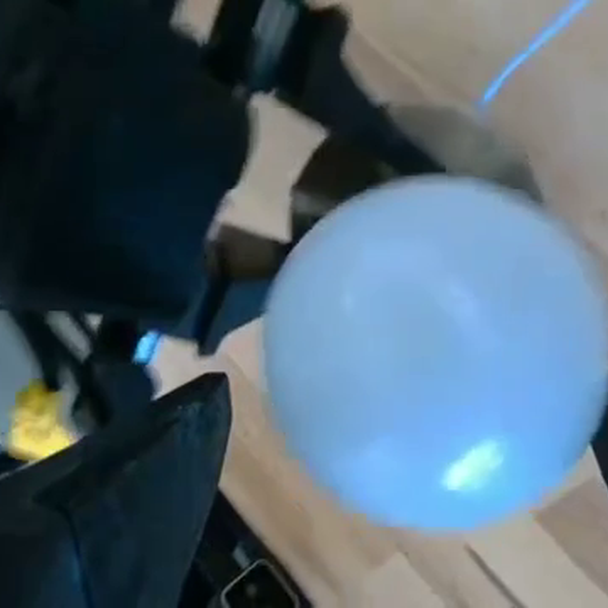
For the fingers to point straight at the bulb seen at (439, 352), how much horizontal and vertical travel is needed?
0.1 cm right, 1.9 cm up

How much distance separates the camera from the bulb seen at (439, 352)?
~8.6 cm

